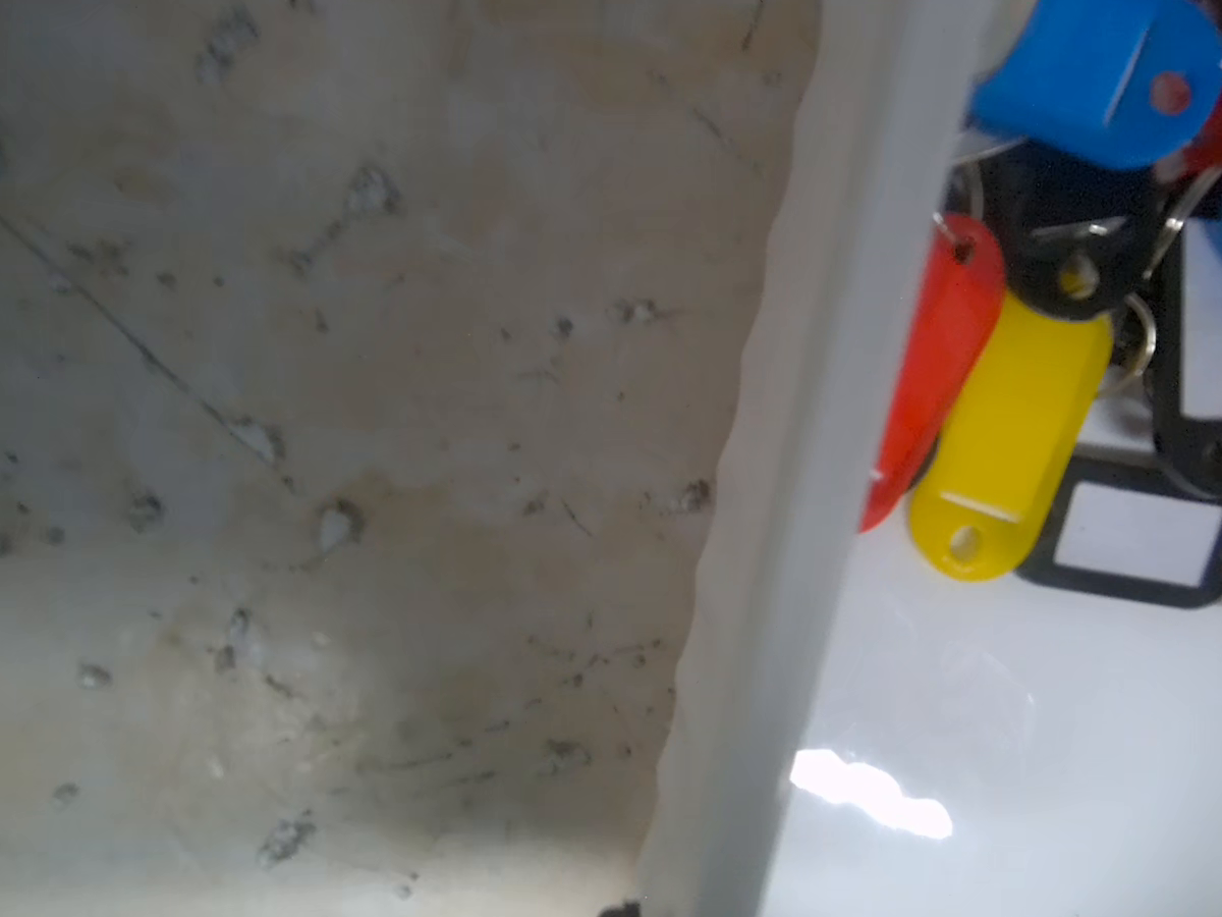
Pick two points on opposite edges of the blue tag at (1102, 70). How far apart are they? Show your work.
True size ≈ 2.7 cm
Edge pixels: (1021, 38), (1210, 113)
Size in the image = √((1210 − 1021)² + (113 − 38)²) = 203 px
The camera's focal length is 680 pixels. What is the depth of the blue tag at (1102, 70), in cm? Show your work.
Depth = focal length × true size ÷ size in the image = 680 × 2.7 ÷ 203 = 9.0 cm
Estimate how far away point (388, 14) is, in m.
0.092
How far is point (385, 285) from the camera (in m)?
0.099
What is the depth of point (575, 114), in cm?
10.0
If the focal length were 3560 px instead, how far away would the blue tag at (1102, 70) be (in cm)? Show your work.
Depth = focal length × true size ÷ size in the image = 3560 × 2.7 ÷ 203 = 47.3 cm
